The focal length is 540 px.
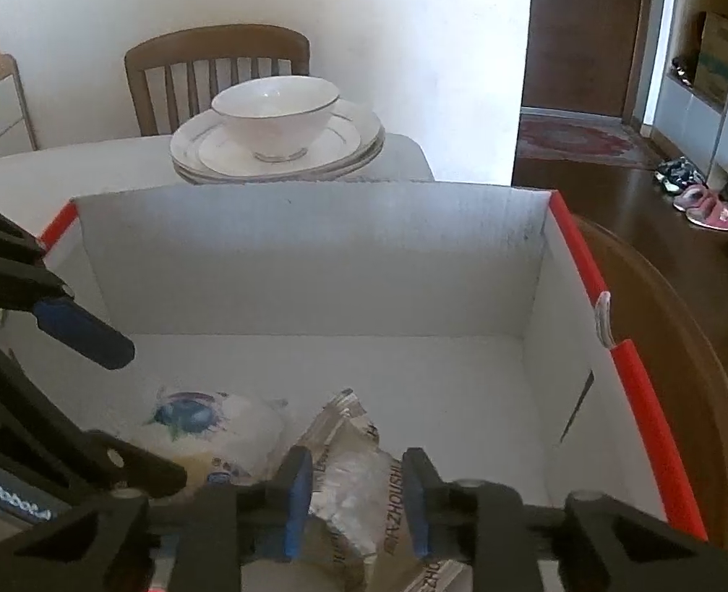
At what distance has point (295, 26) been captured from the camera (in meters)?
1.126

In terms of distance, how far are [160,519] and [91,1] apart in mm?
1381

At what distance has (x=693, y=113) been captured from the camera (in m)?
2.181

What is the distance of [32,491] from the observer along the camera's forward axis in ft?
0.363

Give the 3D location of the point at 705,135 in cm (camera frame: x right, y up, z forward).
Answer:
(161.6, 78.8, 210.5)

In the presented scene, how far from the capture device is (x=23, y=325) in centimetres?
23.2

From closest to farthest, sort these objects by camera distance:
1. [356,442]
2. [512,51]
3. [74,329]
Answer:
[74,329]
[356,442]
[512,51]

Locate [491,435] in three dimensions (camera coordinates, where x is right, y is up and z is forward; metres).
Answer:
(0.070, -0.075, 0.280)

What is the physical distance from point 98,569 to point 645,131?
319.5 centimetres

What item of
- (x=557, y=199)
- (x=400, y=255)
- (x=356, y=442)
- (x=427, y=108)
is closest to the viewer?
(x=356, y=442)

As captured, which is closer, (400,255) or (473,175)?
(400,255)

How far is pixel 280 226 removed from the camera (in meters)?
0.295

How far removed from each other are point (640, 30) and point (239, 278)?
9.929 feet

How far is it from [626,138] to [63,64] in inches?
104.13

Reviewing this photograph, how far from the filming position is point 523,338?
1.093ft

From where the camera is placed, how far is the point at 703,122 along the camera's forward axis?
83.01 inches

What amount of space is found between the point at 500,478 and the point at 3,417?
0.745ft

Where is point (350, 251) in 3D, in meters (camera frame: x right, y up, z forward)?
(-0.008, 0.025, 0.304)

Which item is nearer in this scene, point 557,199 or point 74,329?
point 74,329

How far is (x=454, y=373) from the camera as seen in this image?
316 millimetres

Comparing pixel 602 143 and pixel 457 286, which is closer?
pixel 457 286

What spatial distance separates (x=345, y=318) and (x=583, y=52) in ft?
9.431

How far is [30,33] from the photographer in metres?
1.079
